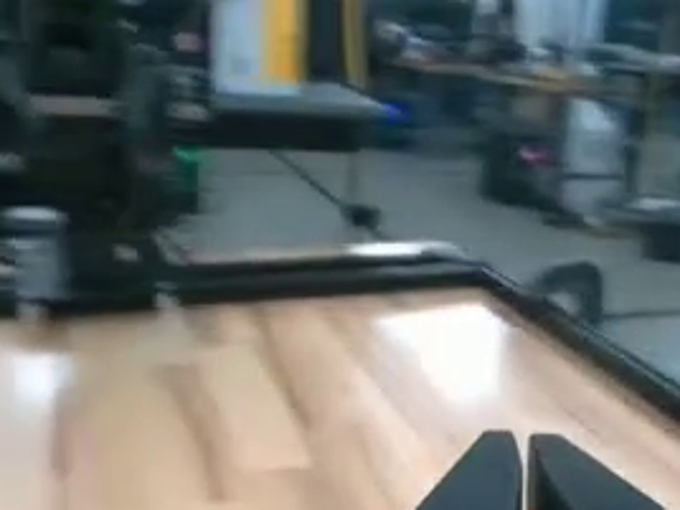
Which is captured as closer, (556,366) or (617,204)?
(556,366)

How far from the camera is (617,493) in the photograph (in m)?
0.081

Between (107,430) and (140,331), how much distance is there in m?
0.180

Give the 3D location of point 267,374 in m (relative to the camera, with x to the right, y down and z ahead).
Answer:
(-0.052, 0.090, 0.630)

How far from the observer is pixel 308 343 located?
0.690 meters

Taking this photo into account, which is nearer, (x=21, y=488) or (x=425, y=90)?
(x=21, y=488)

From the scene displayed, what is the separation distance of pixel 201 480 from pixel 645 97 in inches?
177.23

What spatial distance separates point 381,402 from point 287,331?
158 mm

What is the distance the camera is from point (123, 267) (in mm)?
770

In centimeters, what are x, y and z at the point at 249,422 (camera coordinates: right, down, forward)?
(-5.7, 11.1, 55.0)

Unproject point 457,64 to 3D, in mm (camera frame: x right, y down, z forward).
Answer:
(707, -1111, 4890)

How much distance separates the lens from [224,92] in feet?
3.858

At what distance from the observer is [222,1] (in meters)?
1.139

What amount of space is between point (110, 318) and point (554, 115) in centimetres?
398.3

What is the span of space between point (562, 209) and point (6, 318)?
3.873m

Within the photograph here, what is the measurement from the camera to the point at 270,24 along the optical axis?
114.4 cm

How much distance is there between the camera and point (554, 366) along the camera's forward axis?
2.115 ft

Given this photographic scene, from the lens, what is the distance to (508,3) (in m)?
4.744

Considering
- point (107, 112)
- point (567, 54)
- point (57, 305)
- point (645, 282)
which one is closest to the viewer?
point (107, 112)

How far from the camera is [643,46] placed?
4489 millimetres

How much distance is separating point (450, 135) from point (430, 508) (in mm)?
4999

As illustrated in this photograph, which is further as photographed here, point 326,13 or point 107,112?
point 326,13

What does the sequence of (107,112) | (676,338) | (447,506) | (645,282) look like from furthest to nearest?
1. (645,282)
2. (676,338)
3. (107,112)
4. (447,506)
